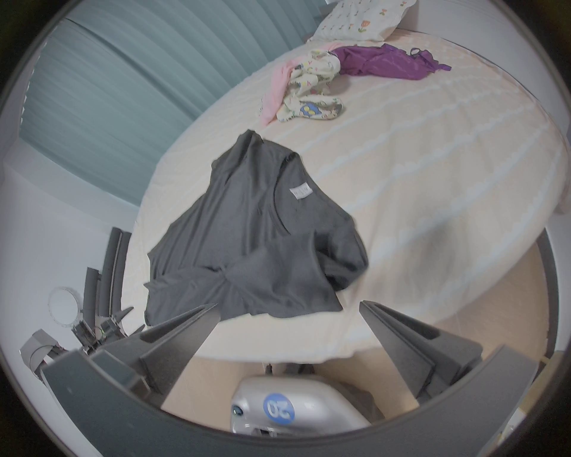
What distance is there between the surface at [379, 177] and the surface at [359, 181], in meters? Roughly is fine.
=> 0.03m
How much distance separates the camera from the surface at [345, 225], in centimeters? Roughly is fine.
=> 18cm
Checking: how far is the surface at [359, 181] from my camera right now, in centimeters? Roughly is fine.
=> 20cm
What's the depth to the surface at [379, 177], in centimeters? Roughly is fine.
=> 19cm
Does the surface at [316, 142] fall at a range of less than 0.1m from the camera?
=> no
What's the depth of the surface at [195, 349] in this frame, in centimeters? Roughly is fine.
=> 6cm
